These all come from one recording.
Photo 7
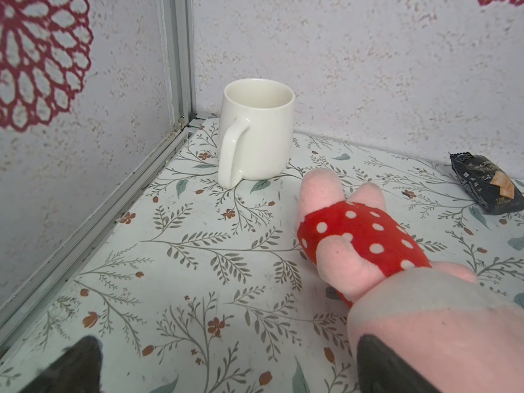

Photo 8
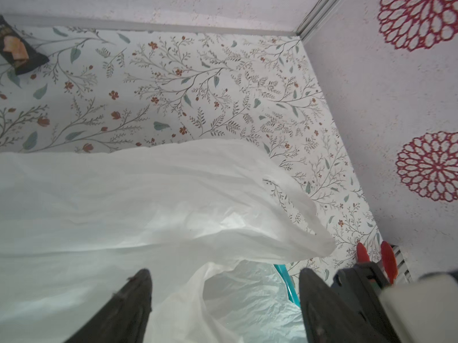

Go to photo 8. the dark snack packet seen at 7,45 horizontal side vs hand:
Left
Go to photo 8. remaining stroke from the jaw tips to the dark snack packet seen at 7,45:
10.7 in
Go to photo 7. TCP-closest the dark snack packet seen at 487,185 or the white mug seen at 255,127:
The white mug
